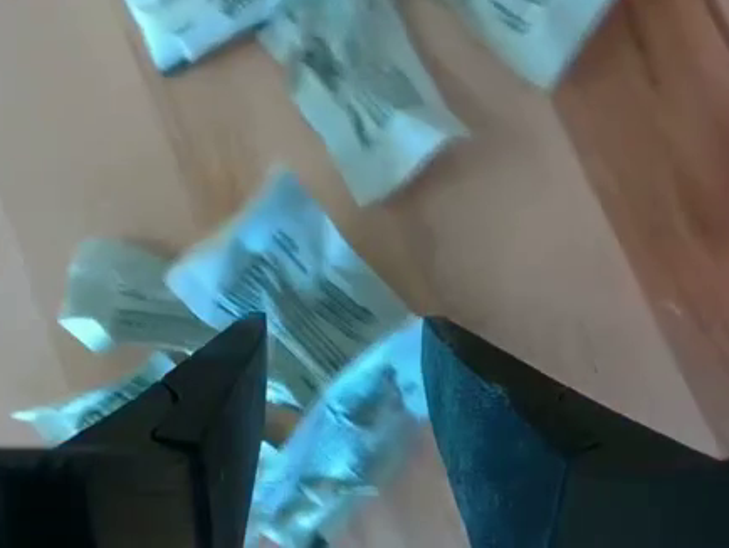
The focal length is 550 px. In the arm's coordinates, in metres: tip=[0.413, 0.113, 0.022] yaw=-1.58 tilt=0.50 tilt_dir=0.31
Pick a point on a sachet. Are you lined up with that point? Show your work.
Sachet: at (348, 431)
Where the gripper would land: (356, 342)
Error right in the picture ≈ -0.002 m
Error up in the picture ≈ -0.018 m
Picture right, in the arm's axes = (cos(yaw), sin(yaw)) = (cos(-1.58), sin(-1.58)) = (-0.009, -1.000)
Picture up, in the arm's axes = (-sin(yaw), cos(yaw)) = (1.000, -0.009)
Move = error right · picture right + error up · picture up = -0.002 · (-0.009, -1.000) + (-0.018) · (1.000, -0.009) = (-0.018, 0.002) m
Target = tip + move = (0.413, 0.113) + (-0.018, 0.002) = (0.395, 0.115) m
Distance to move = √((-0.018)² + 0.002²) = 0.018 m
Lined up (within 0.02 m)? 0.018 < 0.02, so yes
